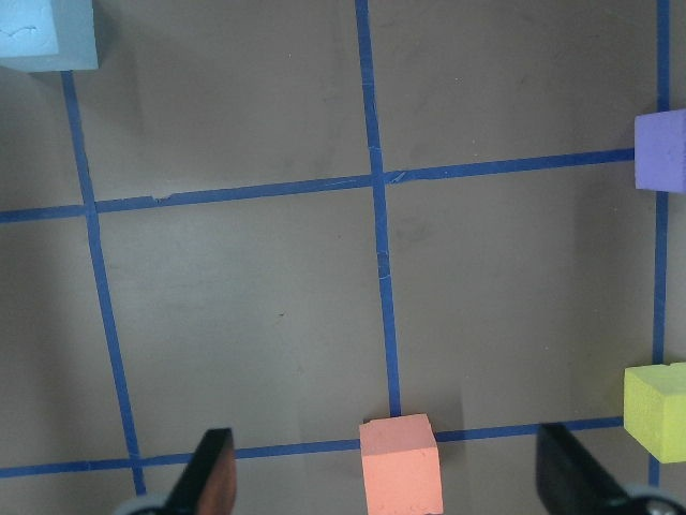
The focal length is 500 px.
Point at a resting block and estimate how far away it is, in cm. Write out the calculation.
Position in the image: (401, 467)
Opposite edges: (364, 470), (439, 463)
Size in pixels = sqrt((439 - 364)^2 + (470 - 463)^2) = 75 px
Real size ≈ 6.0 cm
Distance = focal length * real size / size in pixels = 500 * 6.0 / 75 = 40.0 cm
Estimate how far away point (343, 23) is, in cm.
39.4
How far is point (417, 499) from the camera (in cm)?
40.3
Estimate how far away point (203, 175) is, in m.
0.416
